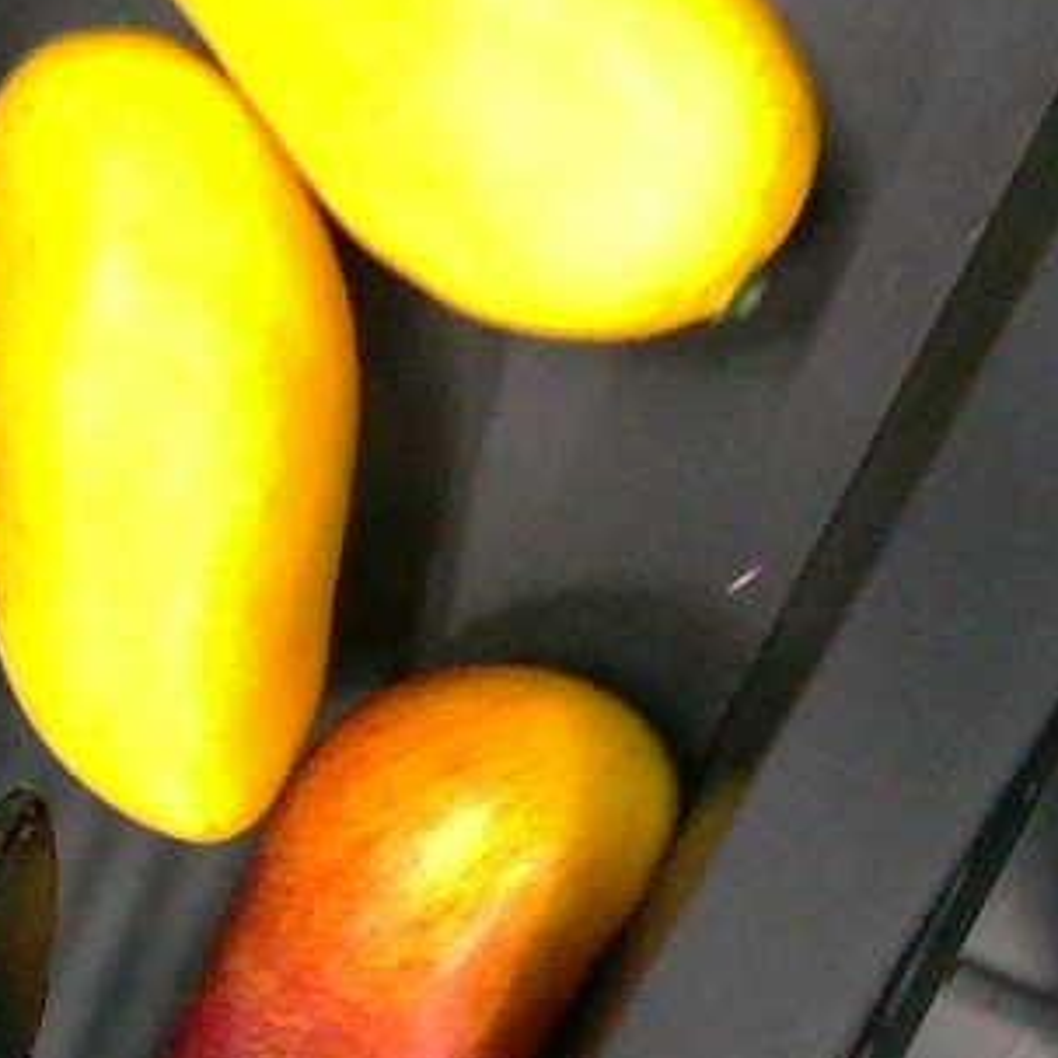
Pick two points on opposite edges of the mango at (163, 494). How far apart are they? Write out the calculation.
Real span ≈ 12.0 cm
Endpoints: (125, 33), (192, 840)
Span in pixels = sqrt((192 - 125)^2 + (840 - 33)^2) = 810 px
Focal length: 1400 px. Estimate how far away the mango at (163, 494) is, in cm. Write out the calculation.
Depth = focal length * real span / span in pixels = 1400 * 12.0 / 810 = 20.7 cm
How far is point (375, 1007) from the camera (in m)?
0.21
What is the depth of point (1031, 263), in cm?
16.1
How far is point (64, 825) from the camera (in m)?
0.27
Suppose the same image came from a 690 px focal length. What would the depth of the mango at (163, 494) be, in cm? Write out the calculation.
Depth = focal length * real span / span in pixels = 690 * 12.0 / 810 = 10.2 cm
